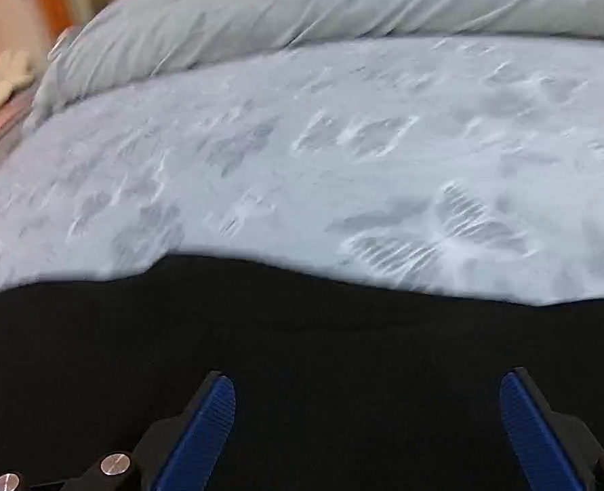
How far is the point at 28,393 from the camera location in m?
0.271

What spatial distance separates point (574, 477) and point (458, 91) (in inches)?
20.12

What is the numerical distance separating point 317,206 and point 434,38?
0.515m

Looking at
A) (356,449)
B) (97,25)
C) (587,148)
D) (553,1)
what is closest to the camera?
(356,449)

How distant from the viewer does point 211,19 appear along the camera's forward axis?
2.735ft

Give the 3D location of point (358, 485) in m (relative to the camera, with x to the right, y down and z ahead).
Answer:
(0.024, 0.115, 0.177)

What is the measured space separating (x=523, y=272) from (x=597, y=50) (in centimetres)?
59.4

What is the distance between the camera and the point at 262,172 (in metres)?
0.434

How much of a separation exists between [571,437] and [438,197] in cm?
28.8

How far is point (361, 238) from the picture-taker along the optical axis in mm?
322

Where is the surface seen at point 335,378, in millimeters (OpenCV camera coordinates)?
(17, 73, 222)

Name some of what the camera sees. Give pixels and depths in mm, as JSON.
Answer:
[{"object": "rolled grey duvet", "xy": [400, 3], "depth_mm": 686}, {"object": "bed", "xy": [468, 167], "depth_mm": 359}, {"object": "pants", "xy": [297, 403], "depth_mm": 217}]

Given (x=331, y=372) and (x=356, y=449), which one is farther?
(x=331, y=372)

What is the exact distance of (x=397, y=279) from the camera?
282mm

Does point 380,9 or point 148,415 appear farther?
point 380,9

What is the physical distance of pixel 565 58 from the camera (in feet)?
1.742

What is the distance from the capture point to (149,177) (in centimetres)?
50.3

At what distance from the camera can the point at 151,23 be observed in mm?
892
